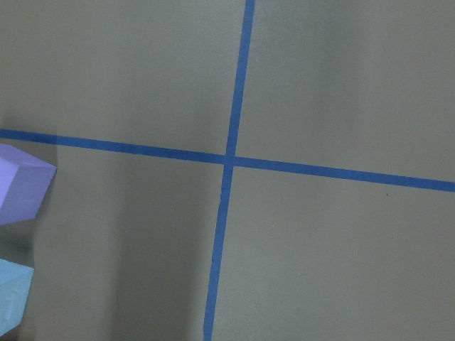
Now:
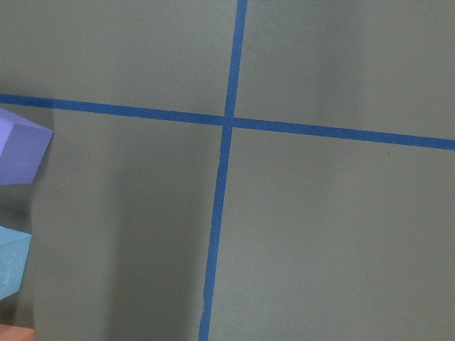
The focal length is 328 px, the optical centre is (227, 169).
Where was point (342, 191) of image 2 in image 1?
[341, 231]
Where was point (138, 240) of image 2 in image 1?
[139, 276]
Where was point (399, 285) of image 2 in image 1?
[397, 325]
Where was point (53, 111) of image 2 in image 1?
[57, 147]
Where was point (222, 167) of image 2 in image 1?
[222, 205]
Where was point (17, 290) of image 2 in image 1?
[18, 323]
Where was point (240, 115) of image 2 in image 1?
[241, 154]
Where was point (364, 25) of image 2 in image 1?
[364, 68]
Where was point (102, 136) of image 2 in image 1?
[104, 172]
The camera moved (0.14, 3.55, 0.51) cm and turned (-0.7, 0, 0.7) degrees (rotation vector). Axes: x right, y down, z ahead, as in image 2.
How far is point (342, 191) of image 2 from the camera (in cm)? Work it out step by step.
Same point in image 1: (341, 231)
Lens distortion: small
Without the rotation = (341, 231) rotated by (0.7, 0, -0.7) degrees = (341, 225)
Shift in y = 225 - 191 = 34 px
Pixels from centre = 225 - 169 = 56 px
Depth = (focal length * move down - pixels from centre * move ahead) / shift = (328 * 3.55 - 56 * 0.51) / 34 = (1164.4 - 28.56) / 34 = 1135.84 / 34 = 33.4 cm
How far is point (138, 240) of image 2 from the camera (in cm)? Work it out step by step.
Same point in image 1: (139, 276)
Lens distortion: small
Without the rotation = (139, 276) rotated by (0.7, 0, -0.7) degrees = (141, 273)
Shift in y = 273 - 240 = 33 px
Pixels from centre = 273 - 169 = 104 px
Depth = (focal length * move down - pixels from centre * move ahead) / shift = (328 * 3.55 - 104 * 0.51) / 33 = (1164.4 - 53.04) / 33 = 1111.36 / 33 = 33.7 cm
